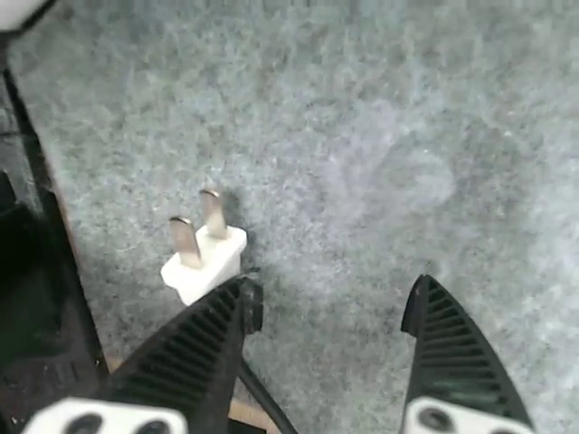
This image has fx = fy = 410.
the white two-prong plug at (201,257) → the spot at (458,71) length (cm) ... 8
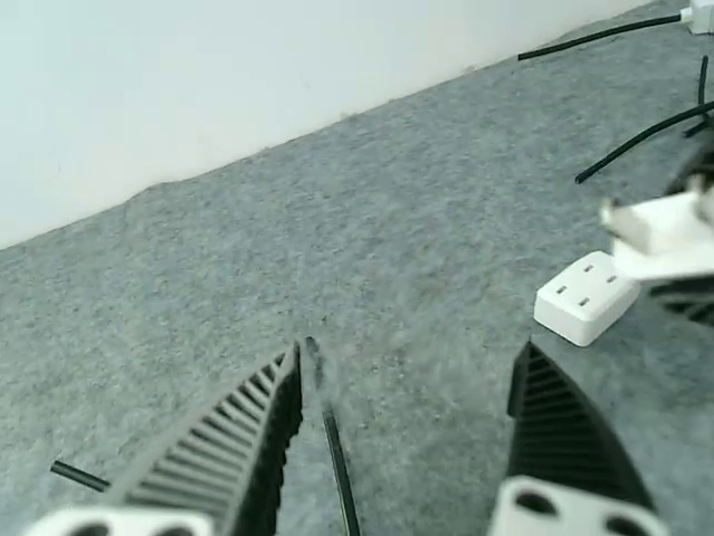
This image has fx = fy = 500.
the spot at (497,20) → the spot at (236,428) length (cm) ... 47
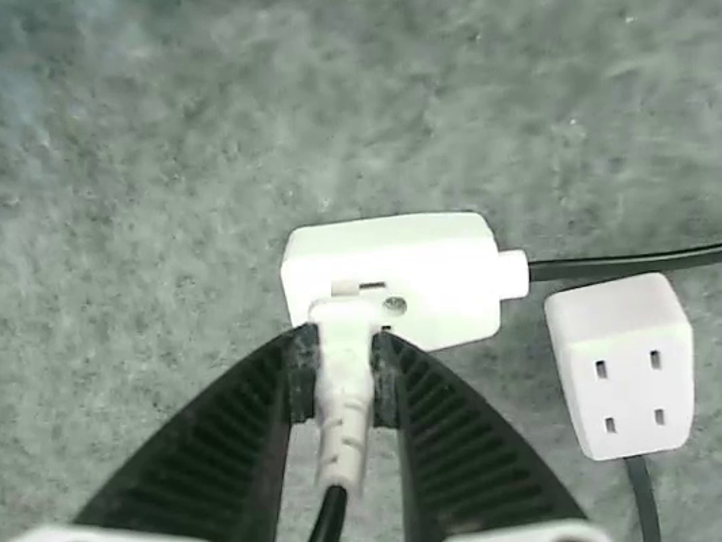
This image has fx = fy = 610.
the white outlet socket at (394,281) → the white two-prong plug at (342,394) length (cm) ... 3
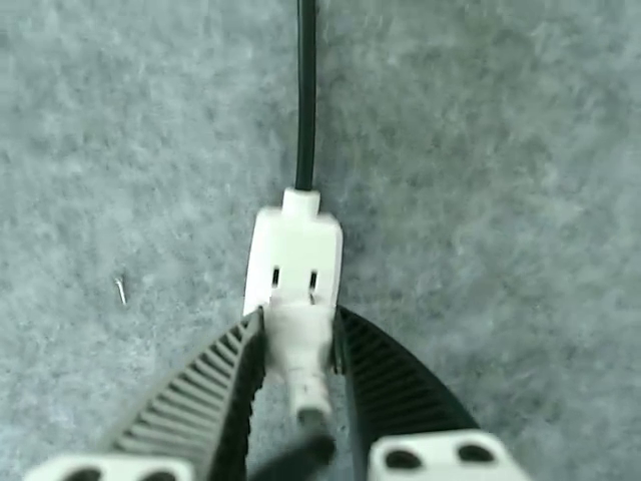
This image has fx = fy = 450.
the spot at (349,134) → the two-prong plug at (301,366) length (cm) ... 8
